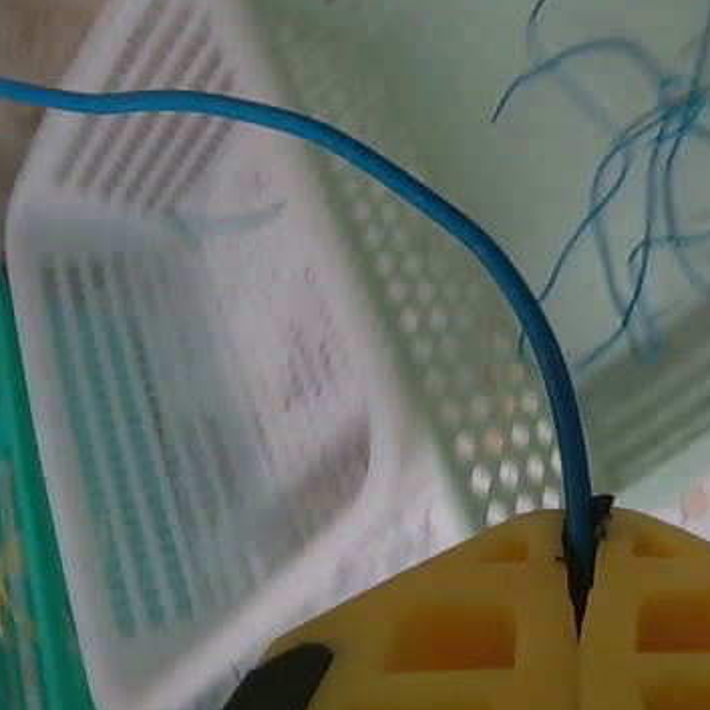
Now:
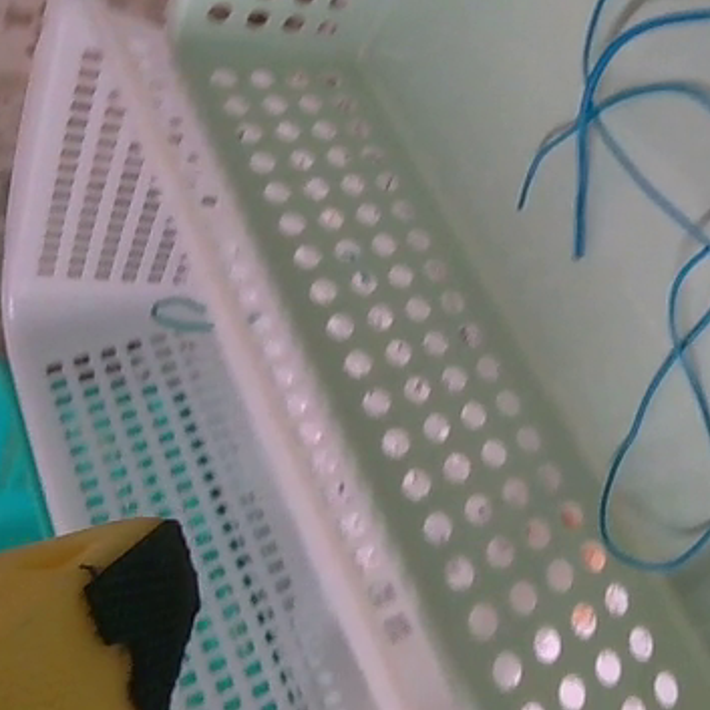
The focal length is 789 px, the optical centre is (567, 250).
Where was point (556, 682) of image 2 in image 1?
[483, 427]
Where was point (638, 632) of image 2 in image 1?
[542, 423]
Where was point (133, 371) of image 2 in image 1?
[117, 287]
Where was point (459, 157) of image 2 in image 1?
[445, 100]
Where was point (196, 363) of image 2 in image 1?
[170, 281]
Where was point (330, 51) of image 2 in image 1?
[354, 18]
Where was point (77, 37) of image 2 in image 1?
out of view
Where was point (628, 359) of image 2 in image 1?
[556, 236]
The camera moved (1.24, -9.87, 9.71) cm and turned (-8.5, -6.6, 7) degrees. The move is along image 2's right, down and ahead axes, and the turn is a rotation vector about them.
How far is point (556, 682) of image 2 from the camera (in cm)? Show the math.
Match in image 1: (483, 427)
Lens distortion: small
Corrected for the turn = (483, 427) rotated by (8.5, 6.6, -7) degrees = (590, 310)
Shift in y = 310 − 682 = -372 px
Pixels from centre = 310 − 250 = 60 px
Depth = (focal length × move down − pixels from centre × move ahead) / shift = (789 × (-9.87) − 60 × 9.71) / (-372) = (-7787.43 − 582.6) / (-372) = -8370.03 / (-372) = 22.5 cm
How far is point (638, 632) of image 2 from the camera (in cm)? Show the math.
Match in image 1: (542, 423)
Lens distortion: small
Corrected for the turn = (542, 423) rotated by (8.5, 6.6, -7) degrees = (646, 300)
Shift in y = 300 − 632 = -332 px
Pixels from centre = 300 − 250 = 50 px
Depth = (focal length × move down − pixels from centre × move ahead) / shift = (789 × (-9.87) − 50 × 9.71) / (-332) = (-7787.43 − 485.5) / (-332) = -8272.93 / (-332) = 24.9 cm
